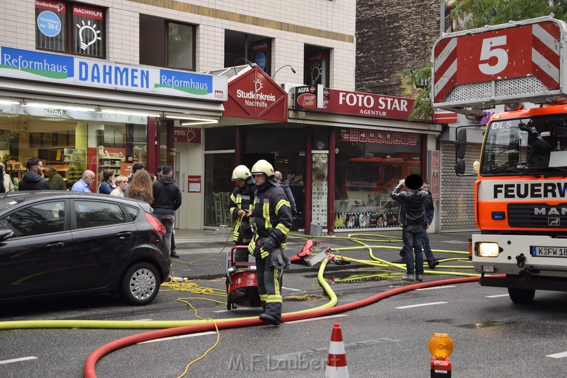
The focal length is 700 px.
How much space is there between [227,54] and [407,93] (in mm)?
8142

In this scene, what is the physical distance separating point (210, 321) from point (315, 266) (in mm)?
6572

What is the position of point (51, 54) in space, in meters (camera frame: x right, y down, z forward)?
(-4.56, -2.65, 13.73)

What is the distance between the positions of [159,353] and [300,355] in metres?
1.36

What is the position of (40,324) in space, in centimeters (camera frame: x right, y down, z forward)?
(-261, 146, 749)

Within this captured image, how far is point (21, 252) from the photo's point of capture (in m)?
8.04

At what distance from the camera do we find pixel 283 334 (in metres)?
7.71

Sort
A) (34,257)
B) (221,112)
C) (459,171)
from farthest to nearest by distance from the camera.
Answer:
(221,112) → (459,171) → (34,257)

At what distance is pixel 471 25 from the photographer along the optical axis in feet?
63.2

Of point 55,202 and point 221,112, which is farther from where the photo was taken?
point 221,112

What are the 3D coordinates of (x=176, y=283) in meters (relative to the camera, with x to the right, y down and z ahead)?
(-1.72, 1.52, 11.25)

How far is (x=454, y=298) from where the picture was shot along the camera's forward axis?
10.5m

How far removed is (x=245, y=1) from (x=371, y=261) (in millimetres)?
9095

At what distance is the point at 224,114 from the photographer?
55.5 feet

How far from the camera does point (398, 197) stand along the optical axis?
1238cm

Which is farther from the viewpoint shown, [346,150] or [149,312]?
[346,150]

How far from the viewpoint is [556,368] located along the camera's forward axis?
6.23 m

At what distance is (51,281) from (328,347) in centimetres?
350

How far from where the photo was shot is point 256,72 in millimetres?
17453

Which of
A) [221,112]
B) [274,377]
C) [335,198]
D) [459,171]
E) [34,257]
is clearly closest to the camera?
[274,377]

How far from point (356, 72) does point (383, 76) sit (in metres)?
1.53

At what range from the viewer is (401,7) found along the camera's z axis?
86.9 ft

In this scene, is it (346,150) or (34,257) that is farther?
(346,150)
